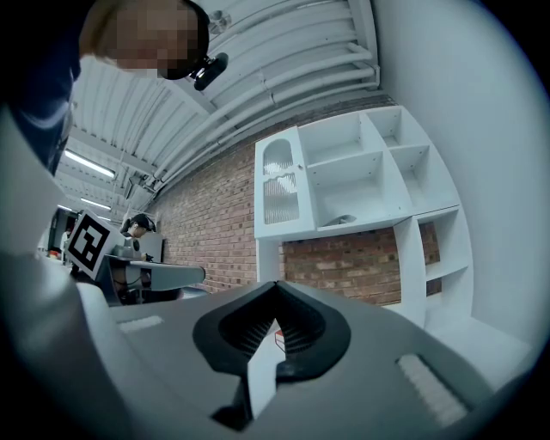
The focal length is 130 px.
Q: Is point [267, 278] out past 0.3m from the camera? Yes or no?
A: yes
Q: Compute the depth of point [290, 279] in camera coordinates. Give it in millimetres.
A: 822mm
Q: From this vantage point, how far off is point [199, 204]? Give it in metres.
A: 1.500m
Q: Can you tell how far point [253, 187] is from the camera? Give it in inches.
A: 45.7in
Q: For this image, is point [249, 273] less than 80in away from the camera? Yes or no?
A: yes
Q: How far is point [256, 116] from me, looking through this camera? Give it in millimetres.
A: 1217mm
